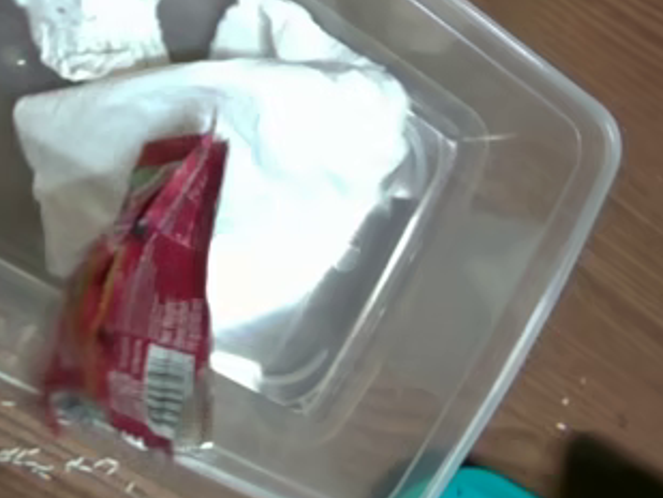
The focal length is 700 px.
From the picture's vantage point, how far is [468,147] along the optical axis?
36.1 centimetres

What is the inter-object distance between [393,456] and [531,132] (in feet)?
0.487

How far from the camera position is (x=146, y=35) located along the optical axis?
29.4 centimetres

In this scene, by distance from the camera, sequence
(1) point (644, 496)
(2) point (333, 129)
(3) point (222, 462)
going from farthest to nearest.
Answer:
(2) point (333, 129) > (3) point (222, 462) > (1) point (644, 496)

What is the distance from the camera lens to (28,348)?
1.006 feet

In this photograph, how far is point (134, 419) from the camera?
0.178 meters

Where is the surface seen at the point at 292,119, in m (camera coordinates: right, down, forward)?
(-0.017, -0.054, 0.287)

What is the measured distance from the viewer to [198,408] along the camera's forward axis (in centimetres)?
17.9

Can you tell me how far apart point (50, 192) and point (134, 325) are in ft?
0.383

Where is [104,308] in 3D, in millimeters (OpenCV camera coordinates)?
(-63, 16, 187)

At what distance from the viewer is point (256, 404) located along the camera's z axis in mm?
346

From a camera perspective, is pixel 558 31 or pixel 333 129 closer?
pixel 333 129

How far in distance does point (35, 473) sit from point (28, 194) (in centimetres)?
13.0

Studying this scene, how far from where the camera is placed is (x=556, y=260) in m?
0.271

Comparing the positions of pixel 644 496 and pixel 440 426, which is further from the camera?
pixel 440 426

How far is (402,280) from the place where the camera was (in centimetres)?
36.4

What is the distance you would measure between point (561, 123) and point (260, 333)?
166 mm

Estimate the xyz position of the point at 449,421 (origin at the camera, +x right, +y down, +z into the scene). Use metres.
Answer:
(0.044, 0.066, 0.278)

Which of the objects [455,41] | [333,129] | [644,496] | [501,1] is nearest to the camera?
[644,496]

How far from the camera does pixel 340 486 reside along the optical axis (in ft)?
0.948

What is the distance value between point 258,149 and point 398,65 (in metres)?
0.089

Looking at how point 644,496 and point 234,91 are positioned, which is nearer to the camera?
point 644,496

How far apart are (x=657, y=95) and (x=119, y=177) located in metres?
0.307
